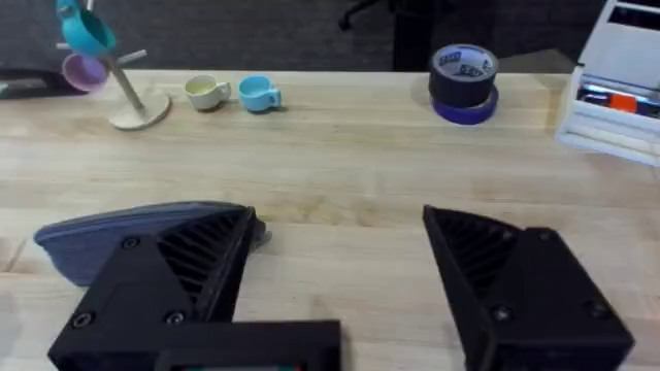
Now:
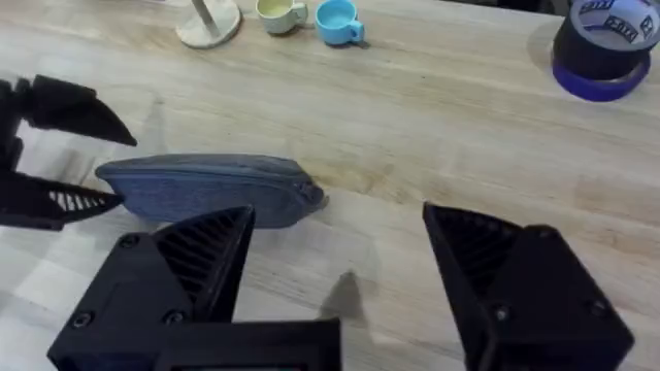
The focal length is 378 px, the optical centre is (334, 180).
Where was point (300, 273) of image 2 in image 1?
[254, 303]
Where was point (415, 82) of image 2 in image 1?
[330, 131]
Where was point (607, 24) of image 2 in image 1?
[462, 71]
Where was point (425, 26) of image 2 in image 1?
[330, 90]
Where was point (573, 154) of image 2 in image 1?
[464, 163]
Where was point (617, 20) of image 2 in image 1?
[467, 67]
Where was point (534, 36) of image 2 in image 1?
[414, 87]
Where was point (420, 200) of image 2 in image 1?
[351, 219]
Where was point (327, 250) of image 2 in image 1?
[277, 277]
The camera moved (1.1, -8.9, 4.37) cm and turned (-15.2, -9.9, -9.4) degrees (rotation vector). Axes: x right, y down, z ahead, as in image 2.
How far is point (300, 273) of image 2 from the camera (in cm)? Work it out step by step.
In image 1: (254, 303)
Lens distortion: small
Without the rotation = (254, 303) rotated by (15.2, 9.9, 9.4) degrees = (313, 189)
Parallax in y = 189 - 273 = -84 px
Pixels from centre = 189 - 180 = 9 px
Depth = (focal length · move down - pixels from centre · move ahead) / parallax = (378 · (-8.9) - 9 · 4.37) / (-84) = (-3364.2 - 39.33) / (-84) = -3403.53 / (-84) = 40.5 cm
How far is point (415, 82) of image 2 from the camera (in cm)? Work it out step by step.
In image 1: (330, 131)
Lens distortion: small
Without the rotation = (330, 131) rotated by (15.2, 9.9, 9.4) degrees = (416, 27)
Parallax in y = 27 - 82 = -55 px
Pixels from centre = 27 - 180 = -153 px
Depth = (focal length · move down - pixels from centre · move ahead) / parallax = (378 · (-8.9) - (-153) · 4.37) / (-55) = (-3364.2 - (-668.61)) / (-55) = -2695.59 / (-55) = 49.0 cm
